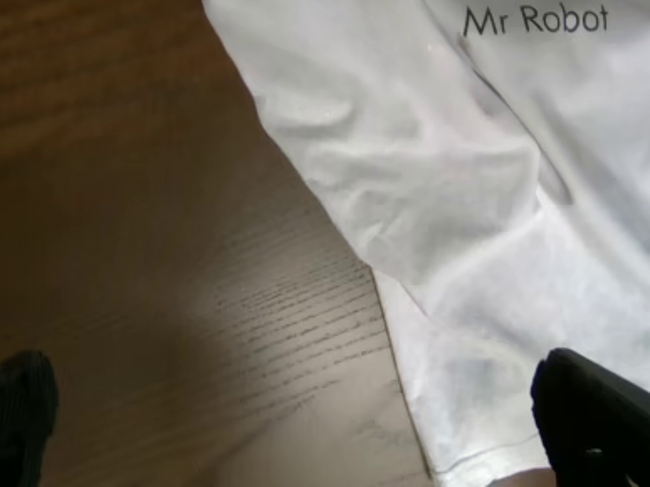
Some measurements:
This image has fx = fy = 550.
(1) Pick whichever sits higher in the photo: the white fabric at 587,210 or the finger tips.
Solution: In the photo, the white fabric at 587,210 appears higher than the finger tips.
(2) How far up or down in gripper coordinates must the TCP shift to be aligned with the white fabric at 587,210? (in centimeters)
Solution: Move 7.5 cm down.
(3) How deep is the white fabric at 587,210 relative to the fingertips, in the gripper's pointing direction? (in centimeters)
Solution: Still 19.9 cm.
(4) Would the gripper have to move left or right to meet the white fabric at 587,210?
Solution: right
